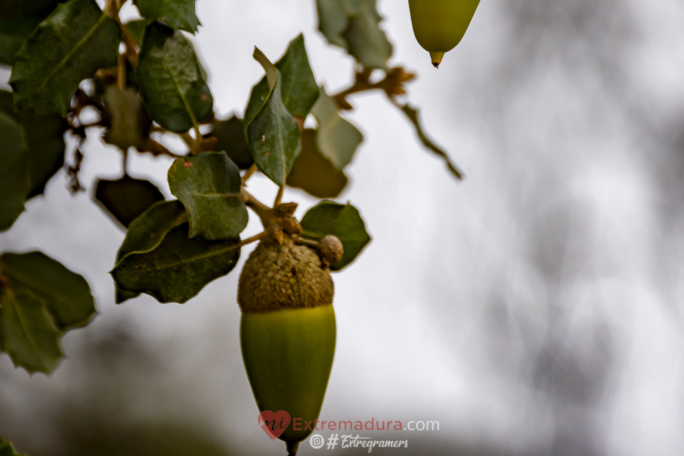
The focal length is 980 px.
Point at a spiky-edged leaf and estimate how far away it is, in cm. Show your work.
Location: (272, 129)
Endpoints: (261, 51), (278, 184)
Apparent size = √((278 - 261)² + (184 - 51)²) = 134 px
Physical size ≈ 2.3 cm
Distance = focal length · physical size / apparent size = 980 · 2.3 / 134 = 16.8 cm
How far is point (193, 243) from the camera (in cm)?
16.2
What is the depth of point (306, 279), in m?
0.164
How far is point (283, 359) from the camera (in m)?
0.160
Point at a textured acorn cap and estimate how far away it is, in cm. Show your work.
Location: (283, 278)
Endpoints: (239, 279), (332, 278)
Apparent size = √((332 - 239)² + (279 - 278)²) = 93 px
Physical size ≈ 1.6 cm
Distance = focal length · physical size / apparent size = 980 · 1.6 / 93 = 16.9 cm
